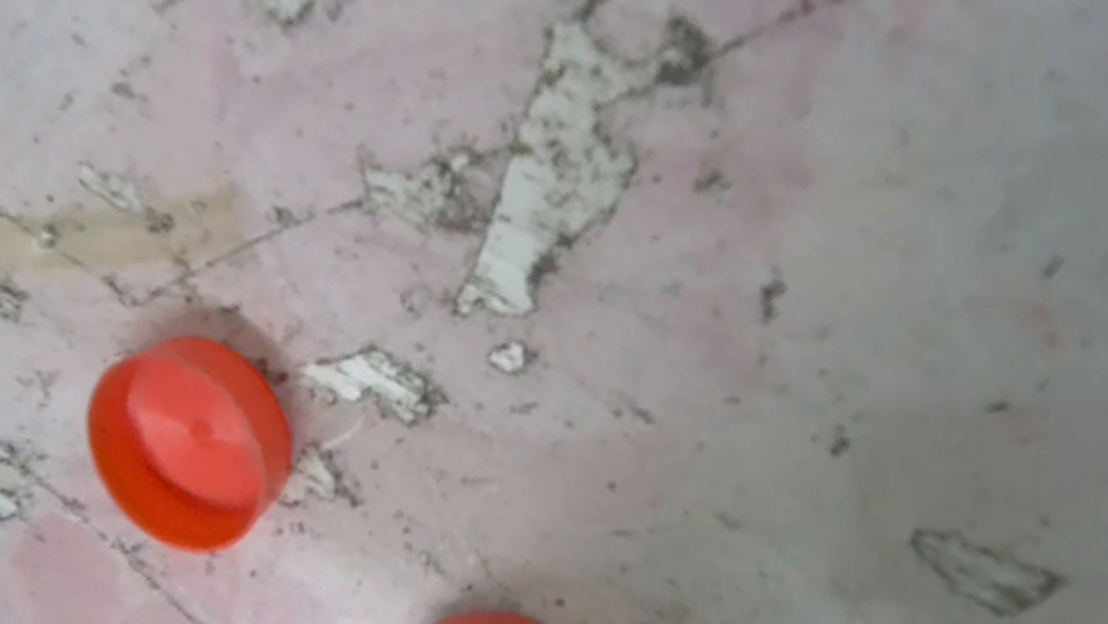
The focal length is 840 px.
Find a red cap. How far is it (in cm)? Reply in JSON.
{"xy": [184, 409], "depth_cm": 11.1}
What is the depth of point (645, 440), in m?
0.10
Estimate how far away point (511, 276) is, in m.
0.10
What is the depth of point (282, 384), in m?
0.11
